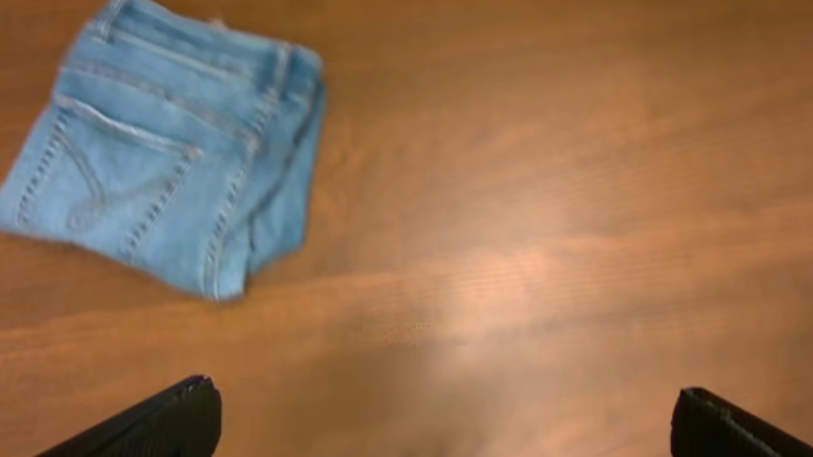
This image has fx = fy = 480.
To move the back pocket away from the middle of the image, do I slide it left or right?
Left.
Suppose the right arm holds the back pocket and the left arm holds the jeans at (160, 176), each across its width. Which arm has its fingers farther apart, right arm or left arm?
Left arm.
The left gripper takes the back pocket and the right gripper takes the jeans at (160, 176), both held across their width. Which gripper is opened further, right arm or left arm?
Right arm.
